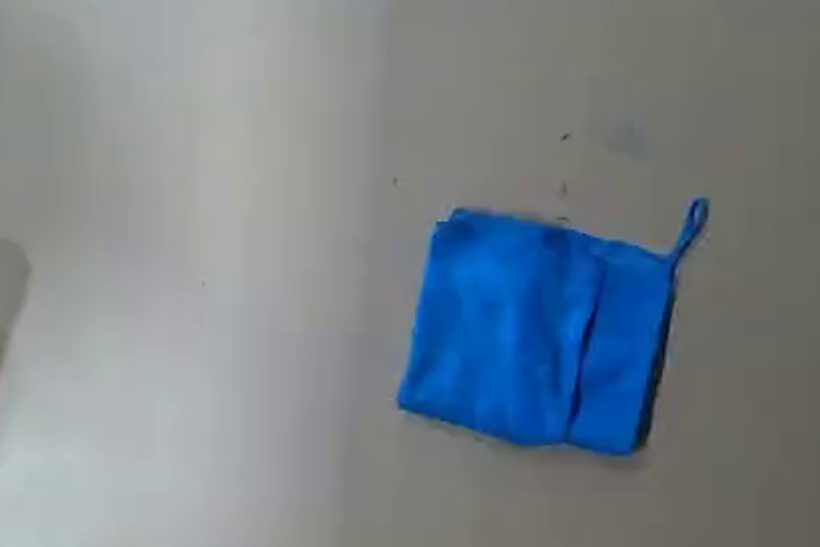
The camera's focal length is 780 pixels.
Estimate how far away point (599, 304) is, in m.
0.53
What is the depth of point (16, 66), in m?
0.54
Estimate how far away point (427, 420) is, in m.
0.55
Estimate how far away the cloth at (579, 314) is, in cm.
53.7
